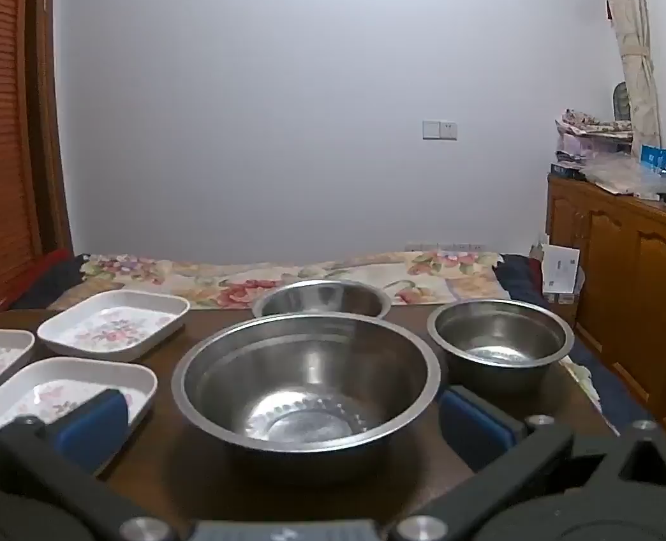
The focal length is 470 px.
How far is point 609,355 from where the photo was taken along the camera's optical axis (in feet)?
5.335

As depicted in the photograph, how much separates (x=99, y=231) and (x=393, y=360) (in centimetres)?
235.3

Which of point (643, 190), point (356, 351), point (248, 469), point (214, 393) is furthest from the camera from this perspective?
point (643, 190)

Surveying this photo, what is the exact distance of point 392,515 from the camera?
0.240m

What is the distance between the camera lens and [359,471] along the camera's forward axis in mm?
264

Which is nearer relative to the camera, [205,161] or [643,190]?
[643,190]

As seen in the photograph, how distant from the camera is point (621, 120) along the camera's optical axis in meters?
2.005

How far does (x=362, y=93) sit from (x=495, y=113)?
2.165ft

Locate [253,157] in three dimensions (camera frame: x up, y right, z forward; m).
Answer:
(0.544, -0.374, 2.187)

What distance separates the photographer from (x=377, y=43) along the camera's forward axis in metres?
2.034

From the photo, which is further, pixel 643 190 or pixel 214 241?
pixel 214 241

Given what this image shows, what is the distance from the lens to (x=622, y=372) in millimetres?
1511

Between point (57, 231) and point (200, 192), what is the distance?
952 mm

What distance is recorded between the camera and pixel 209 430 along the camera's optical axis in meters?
0.231

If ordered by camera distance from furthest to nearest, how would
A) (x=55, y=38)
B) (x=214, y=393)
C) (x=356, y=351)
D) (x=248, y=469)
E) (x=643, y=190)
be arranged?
(x=55, y=38)
(x=643, y=190)
(x=356, y=351)
(x=214, y=393)
(x=248, y=469)

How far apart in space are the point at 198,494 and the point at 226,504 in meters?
0.021

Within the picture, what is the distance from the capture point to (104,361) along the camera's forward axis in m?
0.360

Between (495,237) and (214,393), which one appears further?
(495,237)

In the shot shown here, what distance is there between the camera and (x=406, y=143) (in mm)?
2177

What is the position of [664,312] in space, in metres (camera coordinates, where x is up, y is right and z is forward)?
(-0.126, 1.092, 1.256)

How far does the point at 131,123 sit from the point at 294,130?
82.4 cm

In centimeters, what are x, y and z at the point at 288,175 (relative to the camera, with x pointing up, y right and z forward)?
(45.7, -20.8, 221.4)

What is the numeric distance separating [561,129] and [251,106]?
5.009ft
